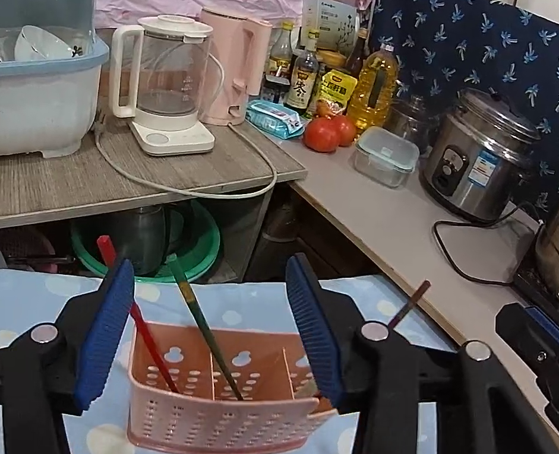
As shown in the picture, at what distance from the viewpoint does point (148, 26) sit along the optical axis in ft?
1.683

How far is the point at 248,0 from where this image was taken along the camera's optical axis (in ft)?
2.697

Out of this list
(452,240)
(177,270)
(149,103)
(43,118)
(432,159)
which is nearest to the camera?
(177,270)

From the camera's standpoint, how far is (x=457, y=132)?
2.427 ft

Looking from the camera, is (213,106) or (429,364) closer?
(429,364)

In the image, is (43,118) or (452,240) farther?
(452,240)

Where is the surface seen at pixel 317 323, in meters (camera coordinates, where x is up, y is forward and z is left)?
(-0.026, 0.096, -0.011)

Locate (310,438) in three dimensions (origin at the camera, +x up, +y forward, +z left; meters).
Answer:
(-0.240, 0.364, -0.045)

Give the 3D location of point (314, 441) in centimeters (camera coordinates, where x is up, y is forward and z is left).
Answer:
(-24.3, 36.2, -5.0)

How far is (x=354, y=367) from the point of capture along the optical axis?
7.9 cm

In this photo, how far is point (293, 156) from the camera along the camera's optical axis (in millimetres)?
811

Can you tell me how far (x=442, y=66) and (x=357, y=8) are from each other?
37.6cm

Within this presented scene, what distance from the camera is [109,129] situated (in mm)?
629

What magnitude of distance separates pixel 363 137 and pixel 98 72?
60.0 cm

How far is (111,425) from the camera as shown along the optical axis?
0.998ft

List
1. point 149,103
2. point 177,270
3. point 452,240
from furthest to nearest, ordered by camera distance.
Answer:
point 452,240 > point 149,103 > point 177,270

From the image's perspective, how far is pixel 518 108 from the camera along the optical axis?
2.742 feet

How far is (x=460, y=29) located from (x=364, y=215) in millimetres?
703

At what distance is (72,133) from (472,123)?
2.622 ft

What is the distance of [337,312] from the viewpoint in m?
0.094

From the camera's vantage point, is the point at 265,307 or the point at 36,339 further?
the point at 265,307

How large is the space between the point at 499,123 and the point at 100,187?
78.5cm

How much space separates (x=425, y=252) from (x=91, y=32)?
717 millimetres
